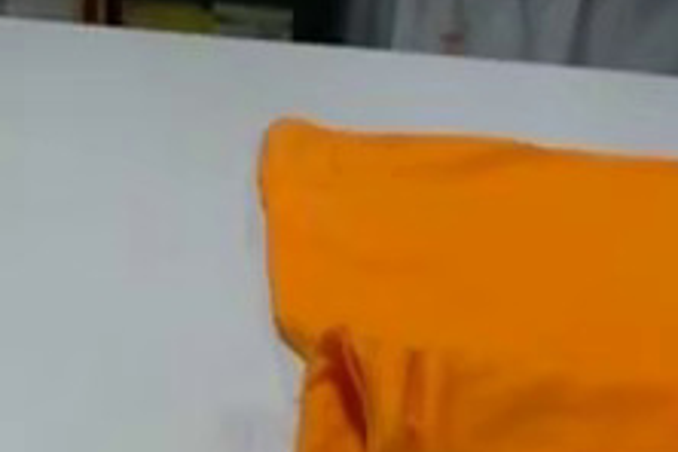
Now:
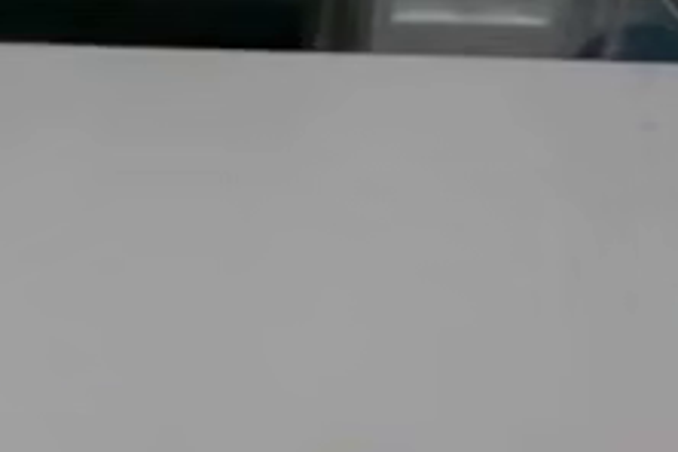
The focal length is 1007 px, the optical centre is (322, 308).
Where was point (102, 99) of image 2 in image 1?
[129, 50]
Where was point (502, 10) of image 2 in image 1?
hidden
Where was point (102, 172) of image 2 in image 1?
[123, 79]
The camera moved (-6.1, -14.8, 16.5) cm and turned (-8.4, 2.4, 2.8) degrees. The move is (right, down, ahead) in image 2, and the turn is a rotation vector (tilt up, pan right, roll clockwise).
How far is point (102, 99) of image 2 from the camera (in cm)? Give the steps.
Match in image 1: (129, 50)
Lens distortion: small
Corrected for the turn = (129, 50) rotated by (8.4, -2.4, -2.8) degrees = (57, -106)
Disparity in y = -106 - 99 = -205 px
Pixels from centre = -106 - 308 = -414 px
Depth = (focal length * move down - pixels from centre * move ahead) / disparity = (1007 * (-14.8) - (-414) * 16.5) / (-205) = (-14903.6 - (-6831)) / (-205) = -8072.6 / (-205) = 39.4 cm
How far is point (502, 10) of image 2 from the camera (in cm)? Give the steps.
Match in image 1: hidden, so can't triangulate
Depth by eye: about 148.2 cm
